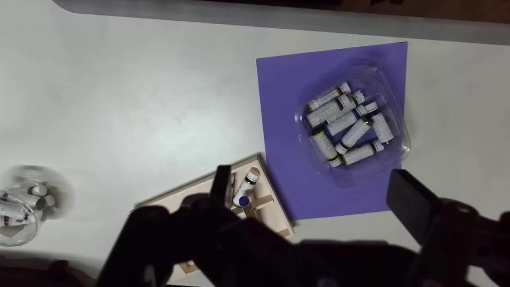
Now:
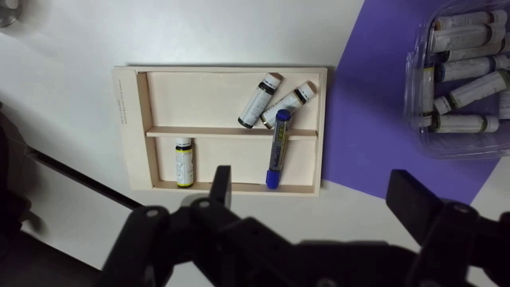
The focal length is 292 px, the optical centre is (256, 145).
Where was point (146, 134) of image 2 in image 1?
hidden
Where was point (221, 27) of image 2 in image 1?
[182, 160]
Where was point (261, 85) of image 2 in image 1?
hidden
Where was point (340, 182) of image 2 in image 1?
[306, 217]
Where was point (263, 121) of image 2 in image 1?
[234, 205]
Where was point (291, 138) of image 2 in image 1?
[258, 207]
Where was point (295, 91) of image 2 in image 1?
[245, 178]
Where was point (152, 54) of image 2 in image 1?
[147, 192]
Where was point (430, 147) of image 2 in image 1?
[350, 174]
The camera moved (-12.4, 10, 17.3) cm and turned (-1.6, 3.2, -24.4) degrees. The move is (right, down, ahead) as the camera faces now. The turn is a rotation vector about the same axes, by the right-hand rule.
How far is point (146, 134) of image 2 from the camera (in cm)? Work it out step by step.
In image 1: hidden, so can't triangulate
Depth ≈ 41.8 cm
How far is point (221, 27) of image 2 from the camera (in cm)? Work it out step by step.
In image 1: (182, 160)
Lens distortion: small
Without the rotation = (182, 160) rotated by (1.6, -3.2, 24.4) degrees = (167, 116)
Parallax in y = 116 − 27 = 89 px
Pixels from centre = 116 − 145 = -29 px
Depth = (focal length × move down − pixels from centre × move ahead) ÷ parallax = (292 × 10 − (-29) × 17.3) ÷ 89 = (2920 − (-501.7)) ÷ 89 = 3421.7 ÷ 89 = 38.4 cm
